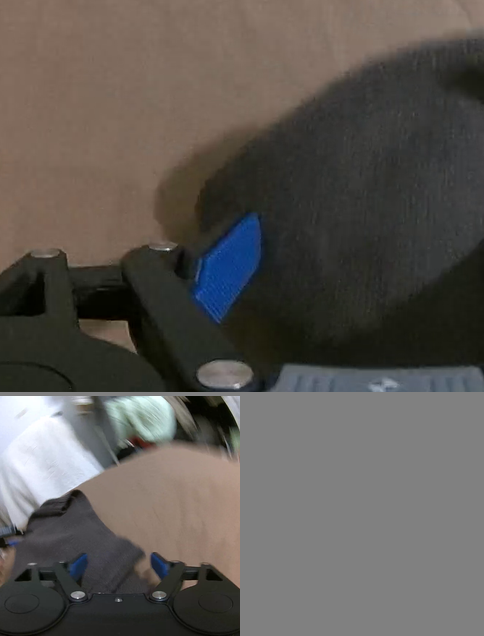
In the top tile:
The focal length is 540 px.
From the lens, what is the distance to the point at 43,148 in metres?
0.248

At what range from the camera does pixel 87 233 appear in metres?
0.225

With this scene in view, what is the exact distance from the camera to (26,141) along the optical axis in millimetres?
250

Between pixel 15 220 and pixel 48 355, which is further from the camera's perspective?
pixel 15 220

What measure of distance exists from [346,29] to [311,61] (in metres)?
0.039

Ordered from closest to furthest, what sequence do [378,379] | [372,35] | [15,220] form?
[378,379], [15,220], [372,35]

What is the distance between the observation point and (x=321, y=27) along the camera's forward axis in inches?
12.01

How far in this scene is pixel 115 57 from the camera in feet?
0.927

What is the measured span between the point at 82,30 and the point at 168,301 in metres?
0.246

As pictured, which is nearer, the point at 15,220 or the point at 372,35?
the point at 15,220

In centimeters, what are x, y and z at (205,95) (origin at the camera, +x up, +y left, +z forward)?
(5.0, 1.9, 27.0)

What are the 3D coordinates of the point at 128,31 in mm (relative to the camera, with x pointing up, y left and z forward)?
(91, 68, 295)

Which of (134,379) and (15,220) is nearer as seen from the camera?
(134,379)

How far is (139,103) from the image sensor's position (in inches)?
10.44

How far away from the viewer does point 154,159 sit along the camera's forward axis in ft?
0.812

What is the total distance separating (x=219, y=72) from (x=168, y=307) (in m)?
0.210

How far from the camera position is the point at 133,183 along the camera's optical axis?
0.787ft

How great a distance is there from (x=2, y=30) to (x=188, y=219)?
6.78 inches

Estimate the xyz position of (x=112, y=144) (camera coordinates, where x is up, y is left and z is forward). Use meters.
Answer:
(0.022, 0.062, 0.251)

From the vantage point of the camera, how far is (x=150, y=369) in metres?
0.072

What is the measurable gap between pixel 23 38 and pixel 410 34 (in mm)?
234

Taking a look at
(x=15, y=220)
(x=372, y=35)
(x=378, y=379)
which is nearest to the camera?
(x=378, y=379)

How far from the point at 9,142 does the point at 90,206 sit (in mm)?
58
